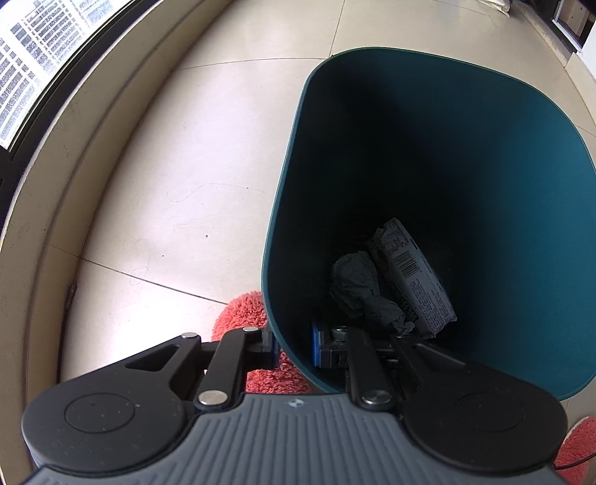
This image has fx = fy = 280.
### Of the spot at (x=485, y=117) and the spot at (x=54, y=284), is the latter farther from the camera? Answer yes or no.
Yes.

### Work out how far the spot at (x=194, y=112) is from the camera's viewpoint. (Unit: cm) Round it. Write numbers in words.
Fifty-six centimetres.

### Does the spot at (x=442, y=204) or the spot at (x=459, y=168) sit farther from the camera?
The spot at (x=442, y=204).

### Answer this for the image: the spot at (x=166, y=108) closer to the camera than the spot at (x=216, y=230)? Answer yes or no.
No.

